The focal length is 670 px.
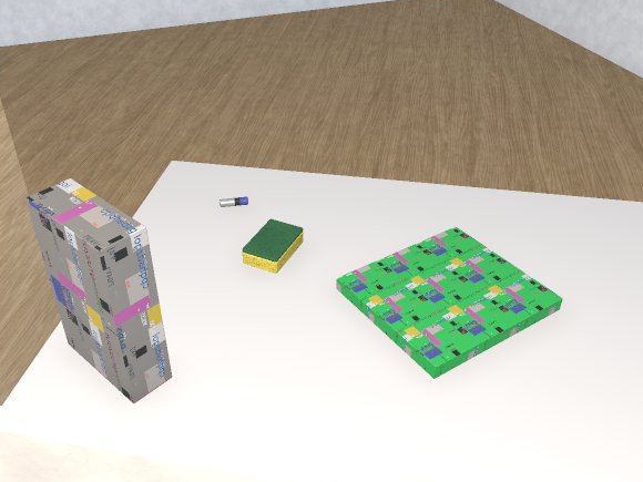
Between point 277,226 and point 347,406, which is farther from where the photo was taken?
point 277,226

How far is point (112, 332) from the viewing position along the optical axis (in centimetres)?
75.7

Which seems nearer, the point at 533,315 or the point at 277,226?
the point at 533,315

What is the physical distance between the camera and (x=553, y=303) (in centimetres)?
95.1

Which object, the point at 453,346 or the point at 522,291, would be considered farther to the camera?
the point at 522,291

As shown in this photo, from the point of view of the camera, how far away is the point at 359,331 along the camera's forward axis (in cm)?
93.0

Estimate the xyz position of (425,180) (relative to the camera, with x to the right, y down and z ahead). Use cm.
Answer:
(38.3, -22.6, 250.4)

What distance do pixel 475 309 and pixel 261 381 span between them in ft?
1.027

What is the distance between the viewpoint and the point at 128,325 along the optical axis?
75.4cm

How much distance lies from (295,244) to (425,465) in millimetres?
425

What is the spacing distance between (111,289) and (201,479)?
1.088 feet

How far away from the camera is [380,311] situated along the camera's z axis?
0.930m

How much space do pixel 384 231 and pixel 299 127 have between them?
5.864ft

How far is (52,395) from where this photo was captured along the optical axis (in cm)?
82.7

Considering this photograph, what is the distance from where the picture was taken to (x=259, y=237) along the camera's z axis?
1.056 meters

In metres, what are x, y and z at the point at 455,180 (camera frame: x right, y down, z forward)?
(0.493, -0.226, 2.505)

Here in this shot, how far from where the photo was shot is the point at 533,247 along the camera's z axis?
1.093 meters

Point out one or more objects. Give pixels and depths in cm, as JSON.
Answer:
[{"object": "sponge", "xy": [273, 246], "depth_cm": 103.8}, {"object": "box", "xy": [103, 286], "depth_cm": 71.1}]
